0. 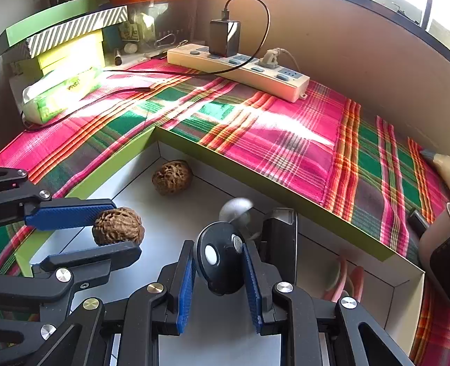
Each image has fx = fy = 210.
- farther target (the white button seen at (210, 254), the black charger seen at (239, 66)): The black charger.
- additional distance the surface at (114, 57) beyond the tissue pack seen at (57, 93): 0.165 m.
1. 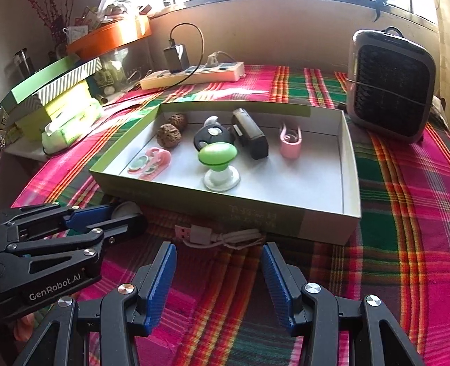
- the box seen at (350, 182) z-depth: 0.150 m.
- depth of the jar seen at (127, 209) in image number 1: 0.168 m.
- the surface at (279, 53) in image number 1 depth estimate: 0.498 m.
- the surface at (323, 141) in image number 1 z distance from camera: 0.221 m.
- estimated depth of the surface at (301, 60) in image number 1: 0.486 m.
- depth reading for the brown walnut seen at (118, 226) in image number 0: 0.104 m.
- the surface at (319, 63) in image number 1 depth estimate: 0.470 m.
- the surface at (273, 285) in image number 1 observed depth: 0.092 m.
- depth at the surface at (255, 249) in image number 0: 0.105 m.
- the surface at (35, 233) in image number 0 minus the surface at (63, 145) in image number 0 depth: -0.101 m.
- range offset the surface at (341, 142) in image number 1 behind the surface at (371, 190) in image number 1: 0.031 m.
